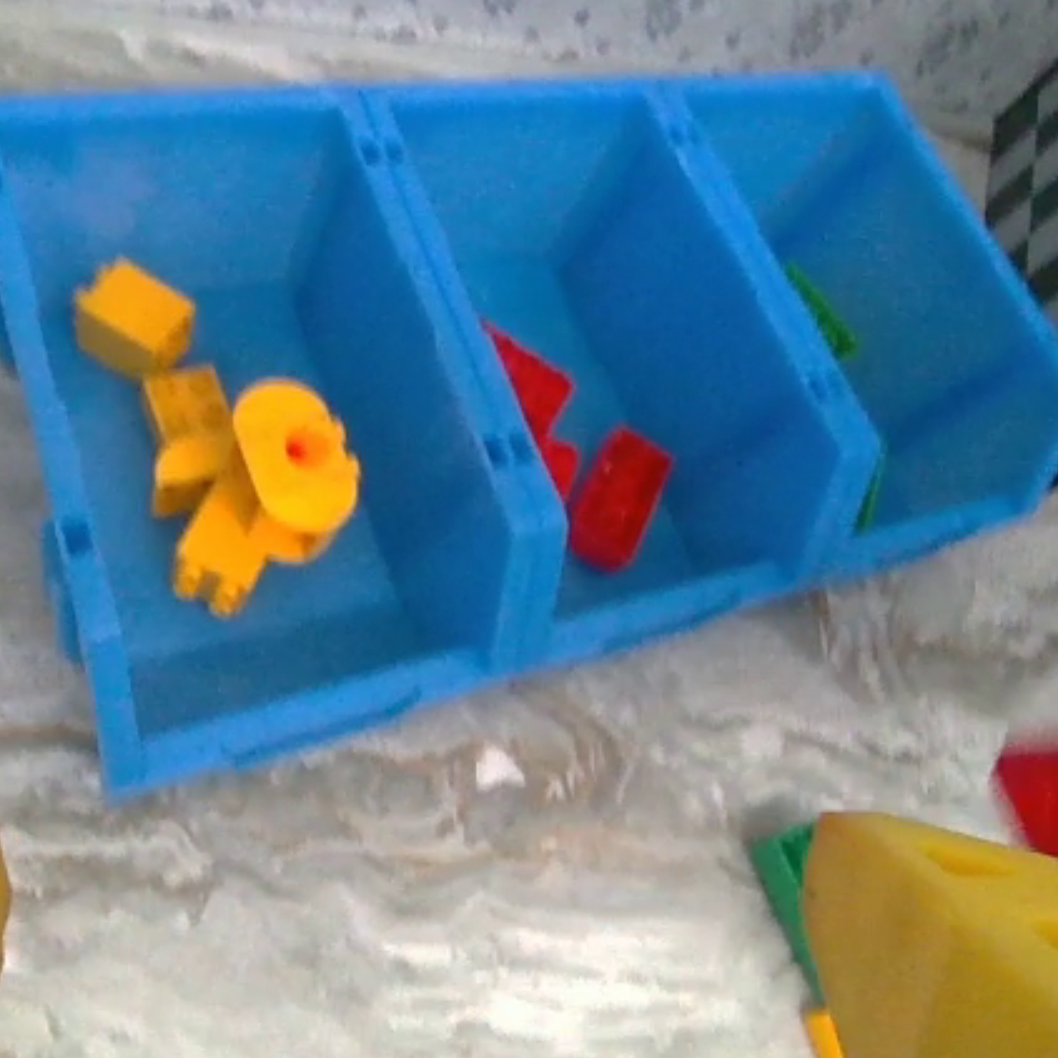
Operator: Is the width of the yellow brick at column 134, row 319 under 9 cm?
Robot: yes
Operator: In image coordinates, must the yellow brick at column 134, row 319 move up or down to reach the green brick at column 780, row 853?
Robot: down
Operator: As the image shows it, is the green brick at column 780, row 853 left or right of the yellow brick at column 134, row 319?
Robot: right
